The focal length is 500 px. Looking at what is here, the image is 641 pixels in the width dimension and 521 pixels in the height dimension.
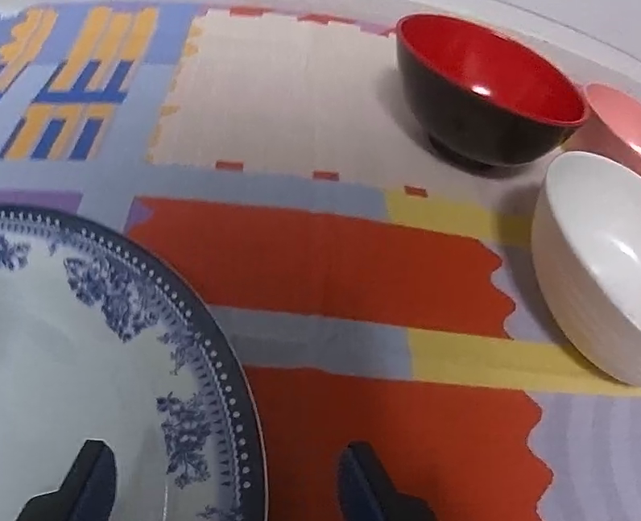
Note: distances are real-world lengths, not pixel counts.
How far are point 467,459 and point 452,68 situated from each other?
0.245 meters

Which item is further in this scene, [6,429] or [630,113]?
[630,113]

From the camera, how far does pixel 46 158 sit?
23.4 centimetres

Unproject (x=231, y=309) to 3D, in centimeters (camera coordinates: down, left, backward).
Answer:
(1.9, 3.5, -19.2)

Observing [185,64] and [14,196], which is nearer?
[14,196]

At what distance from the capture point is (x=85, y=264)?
0.165 m

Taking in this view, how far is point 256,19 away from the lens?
0.364 metres

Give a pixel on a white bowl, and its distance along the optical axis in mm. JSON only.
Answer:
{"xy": [634, 267], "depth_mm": 244}

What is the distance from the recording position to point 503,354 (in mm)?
208

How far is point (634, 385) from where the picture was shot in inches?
7.64

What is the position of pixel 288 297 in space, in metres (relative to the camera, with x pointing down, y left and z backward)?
(0.015, 0.013, -0.203)

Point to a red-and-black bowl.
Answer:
(490,98)

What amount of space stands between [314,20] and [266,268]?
260 millimetres

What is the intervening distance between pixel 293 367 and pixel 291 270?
1.85 inches

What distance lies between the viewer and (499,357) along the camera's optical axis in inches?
8.13

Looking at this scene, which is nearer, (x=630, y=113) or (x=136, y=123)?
(x=136, y=123)

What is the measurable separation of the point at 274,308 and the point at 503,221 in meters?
0.149

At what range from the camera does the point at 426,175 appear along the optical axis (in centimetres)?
27.9

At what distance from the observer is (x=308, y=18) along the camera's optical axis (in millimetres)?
378

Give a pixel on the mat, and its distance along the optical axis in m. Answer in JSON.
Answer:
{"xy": [381, 279], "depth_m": 0.220}
